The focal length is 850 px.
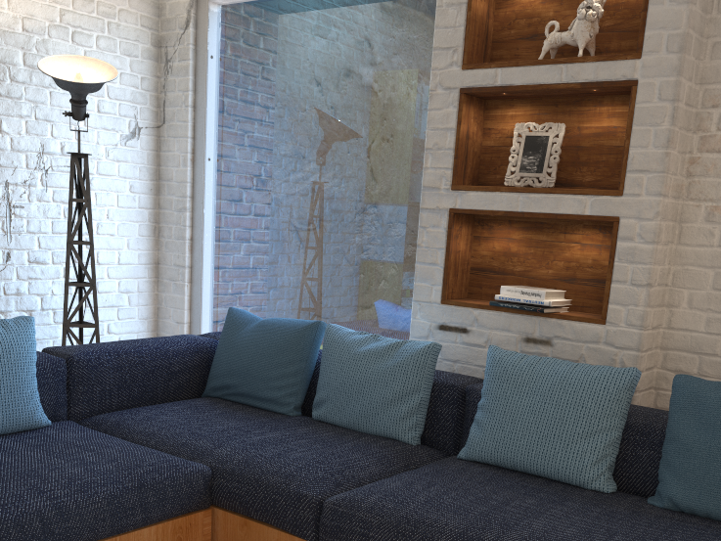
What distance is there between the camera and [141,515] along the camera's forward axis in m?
2.47

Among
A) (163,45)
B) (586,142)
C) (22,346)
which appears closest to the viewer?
(22,346)

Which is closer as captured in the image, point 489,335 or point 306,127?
point 489,335

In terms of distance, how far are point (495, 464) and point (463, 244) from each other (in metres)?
1.04

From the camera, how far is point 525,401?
2746mm

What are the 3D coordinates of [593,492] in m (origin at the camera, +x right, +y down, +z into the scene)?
(0.72, 0.68, 2.55)

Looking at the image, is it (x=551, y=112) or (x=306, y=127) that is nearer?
(x=551, y=112)

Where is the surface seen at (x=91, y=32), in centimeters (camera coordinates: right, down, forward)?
(-130, -113, 436)

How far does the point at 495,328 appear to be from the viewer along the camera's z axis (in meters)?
3.30

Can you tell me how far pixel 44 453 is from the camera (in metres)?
2.61

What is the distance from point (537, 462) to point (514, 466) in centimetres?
9

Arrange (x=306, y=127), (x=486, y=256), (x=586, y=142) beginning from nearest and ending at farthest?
1. (x=586, y=142)
2. (x=486, y=256)
3. (x=306, y=127)

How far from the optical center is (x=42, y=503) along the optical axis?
2245mm

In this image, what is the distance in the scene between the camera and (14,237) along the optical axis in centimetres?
407

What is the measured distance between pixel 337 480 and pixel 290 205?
1963 mm

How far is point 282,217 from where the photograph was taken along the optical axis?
433 cm

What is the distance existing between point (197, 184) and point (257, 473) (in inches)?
90.6

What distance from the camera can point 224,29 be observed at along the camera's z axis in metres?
4.55

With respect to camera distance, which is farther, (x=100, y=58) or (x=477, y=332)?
(x=100, y=58)

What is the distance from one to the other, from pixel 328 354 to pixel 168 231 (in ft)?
5.71

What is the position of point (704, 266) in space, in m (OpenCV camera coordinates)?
(1.19, -0.01, 3.01)

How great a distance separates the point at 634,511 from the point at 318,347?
148 cm

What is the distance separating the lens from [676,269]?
3065mm
